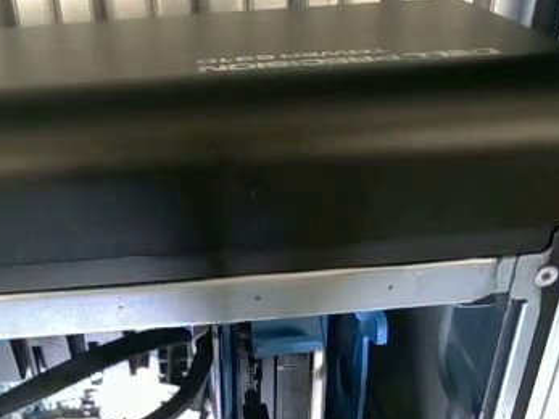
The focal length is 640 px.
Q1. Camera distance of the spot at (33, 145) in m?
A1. 0.11 metres

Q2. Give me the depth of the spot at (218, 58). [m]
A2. 0.13 metres

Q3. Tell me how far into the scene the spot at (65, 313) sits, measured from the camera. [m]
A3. 0.13 metres

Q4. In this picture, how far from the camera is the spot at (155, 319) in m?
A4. 0.13 metres

